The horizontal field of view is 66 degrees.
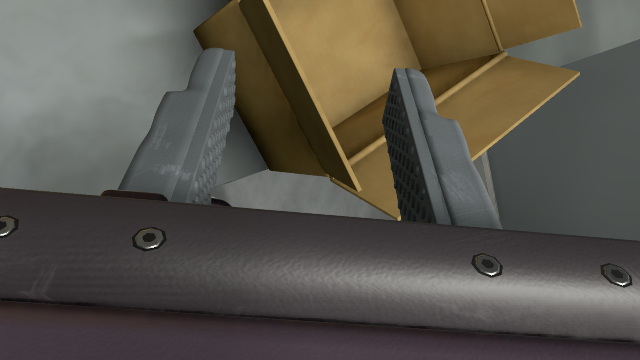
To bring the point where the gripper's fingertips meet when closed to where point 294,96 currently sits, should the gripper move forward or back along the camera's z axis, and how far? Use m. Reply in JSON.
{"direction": "forward", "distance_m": 0.154}

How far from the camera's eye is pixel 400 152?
136 mm

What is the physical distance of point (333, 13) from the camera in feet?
1.564

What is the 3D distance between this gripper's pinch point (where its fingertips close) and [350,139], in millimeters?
257

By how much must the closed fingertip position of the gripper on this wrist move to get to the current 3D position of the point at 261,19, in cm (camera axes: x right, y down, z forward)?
(-3.1, -6.2, 12.4)

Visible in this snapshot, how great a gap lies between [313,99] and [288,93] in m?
0.053

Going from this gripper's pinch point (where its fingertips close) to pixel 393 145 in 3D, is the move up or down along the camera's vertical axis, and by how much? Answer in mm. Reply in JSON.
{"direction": "down", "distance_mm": 20}

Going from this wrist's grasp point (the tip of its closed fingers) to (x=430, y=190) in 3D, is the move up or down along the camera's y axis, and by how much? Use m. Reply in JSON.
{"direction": "down", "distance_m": 0.033}

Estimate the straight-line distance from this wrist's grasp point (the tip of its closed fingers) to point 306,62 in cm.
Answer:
31.5

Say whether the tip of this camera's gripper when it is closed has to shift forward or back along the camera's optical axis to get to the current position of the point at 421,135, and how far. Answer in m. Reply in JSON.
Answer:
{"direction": "back", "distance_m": 0.035}

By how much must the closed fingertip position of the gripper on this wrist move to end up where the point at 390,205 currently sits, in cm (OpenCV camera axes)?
(4.9, 4.7, 16.3)

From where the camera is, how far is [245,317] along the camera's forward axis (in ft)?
0.210

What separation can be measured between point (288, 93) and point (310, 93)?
0.053m

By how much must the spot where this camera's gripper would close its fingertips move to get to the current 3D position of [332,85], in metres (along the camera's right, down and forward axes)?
(0.015, -0.062, 0.320)

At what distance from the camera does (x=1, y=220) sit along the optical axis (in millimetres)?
70

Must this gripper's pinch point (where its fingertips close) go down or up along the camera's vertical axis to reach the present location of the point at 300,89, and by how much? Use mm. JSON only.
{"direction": "up", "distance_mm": 23}

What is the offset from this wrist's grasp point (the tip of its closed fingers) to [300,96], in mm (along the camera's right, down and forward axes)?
(-9, -20, 138)

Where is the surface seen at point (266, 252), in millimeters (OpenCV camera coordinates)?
(-8, 11, 72)

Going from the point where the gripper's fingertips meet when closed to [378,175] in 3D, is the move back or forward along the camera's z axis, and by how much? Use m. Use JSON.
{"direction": "forward", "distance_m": 0.190}

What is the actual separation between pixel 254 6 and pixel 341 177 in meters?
0.116
